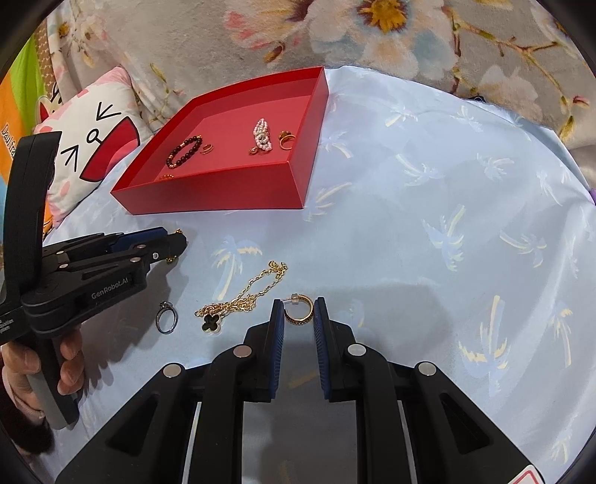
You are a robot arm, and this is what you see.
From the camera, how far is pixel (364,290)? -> Close to 13.1 cm.
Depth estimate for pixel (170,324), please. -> It's 13.8 cm away.
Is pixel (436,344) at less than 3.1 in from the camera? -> no
